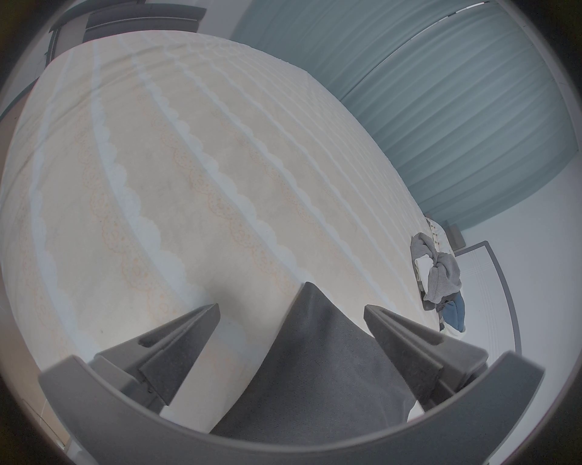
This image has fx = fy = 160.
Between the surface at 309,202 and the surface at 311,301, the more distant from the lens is the surface at 309,202.
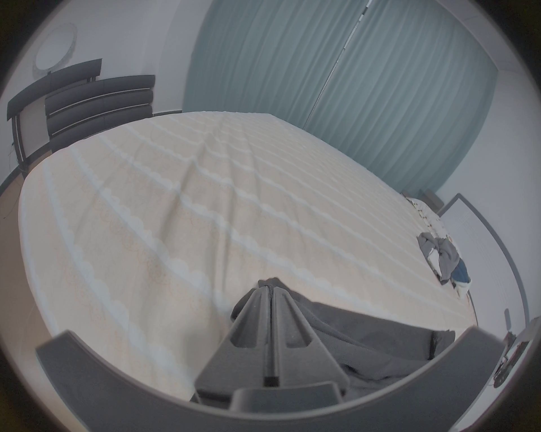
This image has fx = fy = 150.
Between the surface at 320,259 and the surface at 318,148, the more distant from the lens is the surface at 318,148.
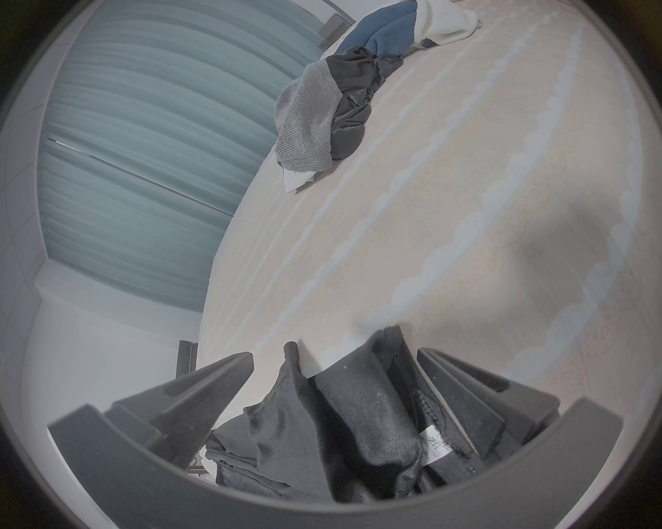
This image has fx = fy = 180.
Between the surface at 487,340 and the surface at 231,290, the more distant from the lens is the surface at 231,290.
